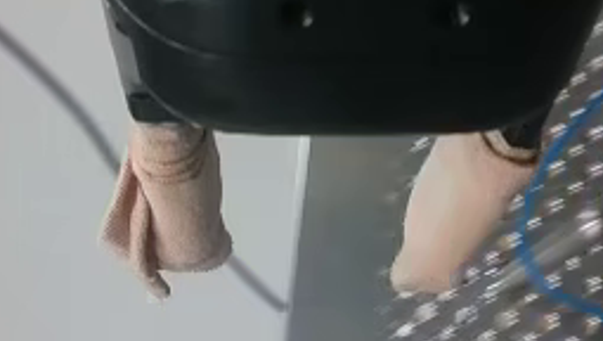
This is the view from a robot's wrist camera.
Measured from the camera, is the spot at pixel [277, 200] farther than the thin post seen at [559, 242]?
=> yes
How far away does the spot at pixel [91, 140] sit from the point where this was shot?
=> about 426mm
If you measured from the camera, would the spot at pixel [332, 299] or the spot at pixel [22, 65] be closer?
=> the spot at pixel [332, 299]
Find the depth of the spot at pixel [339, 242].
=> about 390mm
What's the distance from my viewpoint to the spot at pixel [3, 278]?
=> about 407mm
